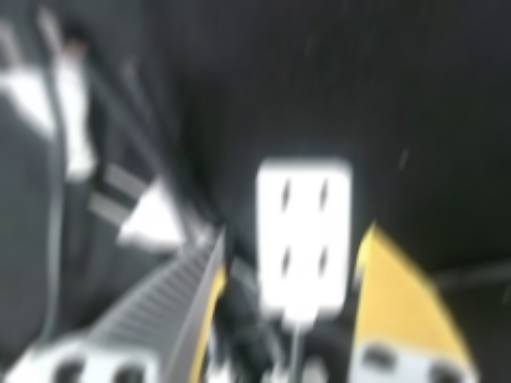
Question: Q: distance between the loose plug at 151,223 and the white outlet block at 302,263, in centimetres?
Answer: ~5.3 centimetres

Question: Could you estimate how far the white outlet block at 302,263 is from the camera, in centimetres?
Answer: ~10.8 centimetres

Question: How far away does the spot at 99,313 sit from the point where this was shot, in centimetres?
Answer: ~14.8 centimetres

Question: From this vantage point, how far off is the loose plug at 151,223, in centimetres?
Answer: ~12.5 centimetres

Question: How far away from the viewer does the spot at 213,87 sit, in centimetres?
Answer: ~12.1 centimetres

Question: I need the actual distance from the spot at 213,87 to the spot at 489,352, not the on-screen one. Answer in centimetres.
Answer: ~15.5 centimetres

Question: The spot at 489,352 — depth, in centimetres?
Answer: ~15.1 centimetres

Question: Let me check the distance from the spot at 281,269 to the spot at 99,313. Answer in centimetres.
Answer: ~8.4 centimetres

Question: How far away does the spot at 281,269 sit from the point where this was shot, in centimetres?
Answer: ~10.9 centimetres

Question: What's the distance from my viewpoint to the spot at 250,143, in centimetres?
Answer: ~12.7 centimetres

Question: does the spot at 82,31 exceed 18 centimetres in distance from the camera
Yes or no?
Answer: No

